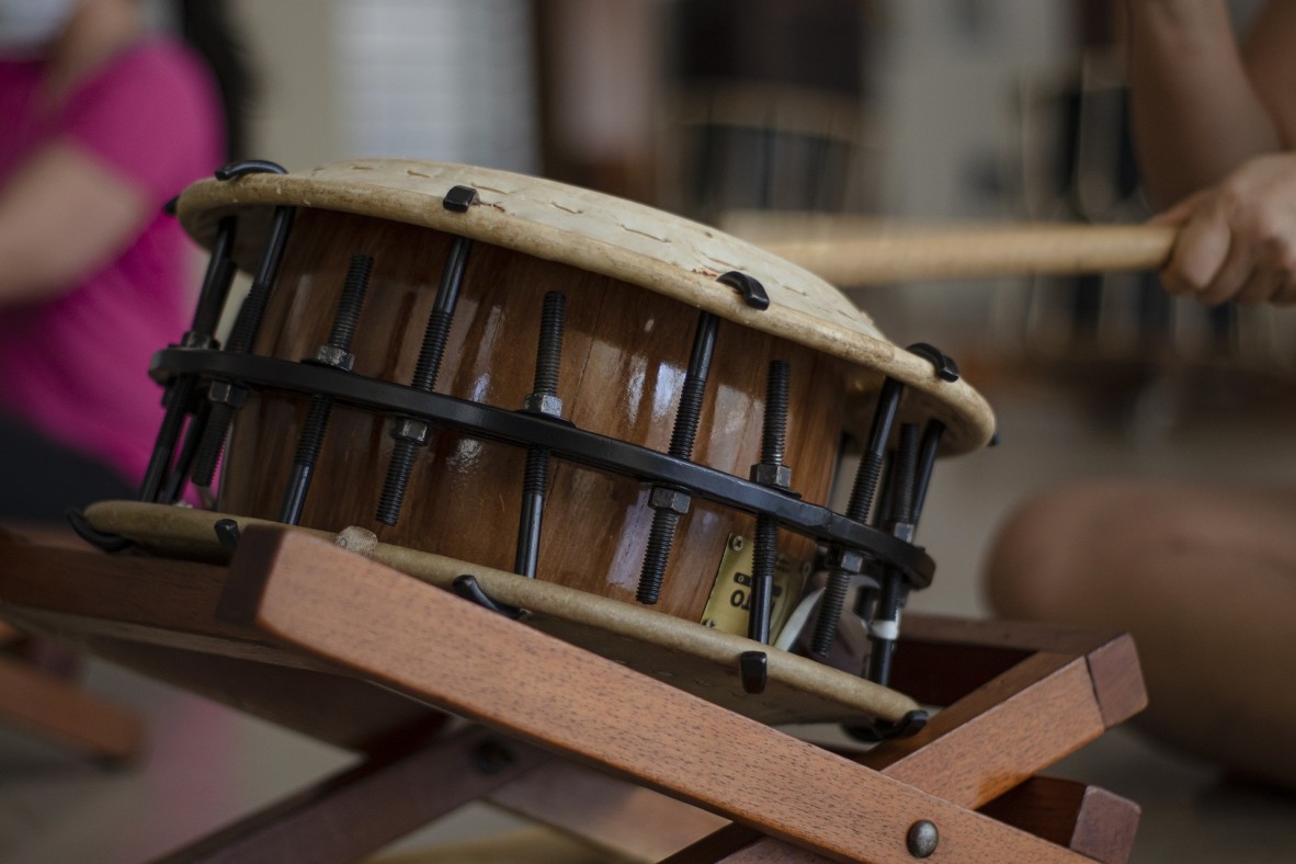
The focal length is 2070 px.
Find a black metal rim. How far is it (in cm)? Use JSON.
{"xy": [557, 444], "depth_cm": 79.5}
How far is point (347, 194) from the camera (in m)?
0.804
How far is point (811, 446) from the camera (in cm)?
87.7
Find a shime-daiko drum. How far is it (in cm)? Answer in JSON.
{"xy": [560, 419], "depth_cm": 80.0}
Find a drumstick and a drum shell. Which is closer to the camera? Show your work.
Drumstick: at (954, 249), depth ≈ 108.2 cm
Drum shell: at (498, 375), depth ≈ 81.6 cm
Compare the depths: 81.6 < 108.2
Closer: drum shell
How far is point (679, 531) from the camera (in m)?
0.832
